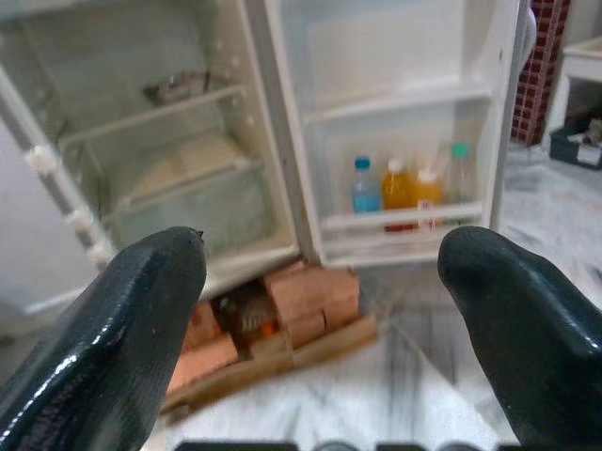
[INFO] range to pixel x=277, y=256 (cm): 94.0
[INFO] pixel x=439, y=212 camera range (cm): 73.2
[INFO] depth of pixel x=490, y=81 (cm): 62.6
